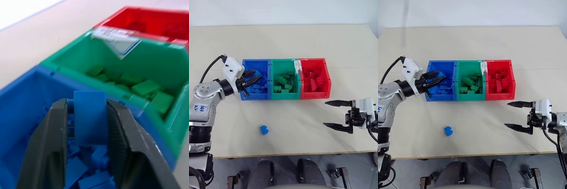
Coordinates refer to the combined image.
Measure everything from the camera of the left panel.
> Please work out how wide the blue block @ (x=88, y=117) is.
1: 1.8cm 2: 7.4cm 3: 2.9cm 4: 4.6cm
1
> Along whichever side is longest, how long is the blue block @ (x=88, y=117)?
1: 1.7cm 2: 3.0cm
2
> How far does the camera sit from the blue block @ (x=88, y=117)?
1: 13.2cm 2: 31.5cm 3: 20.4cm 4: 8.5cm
4
